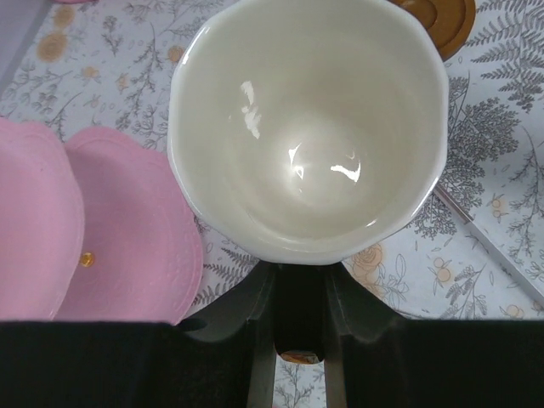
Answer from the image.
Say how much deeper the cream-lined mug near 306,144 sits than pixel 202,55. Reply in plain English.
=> About 2.6 centimeters further away.
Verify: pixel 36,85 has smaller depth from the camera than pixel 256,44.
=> No
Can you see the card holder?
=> No
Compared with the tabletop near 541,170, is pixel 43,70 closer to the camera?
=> No
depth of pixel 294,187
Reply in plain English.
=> Pixel 294,187 sits about 13.7 centimeters away.
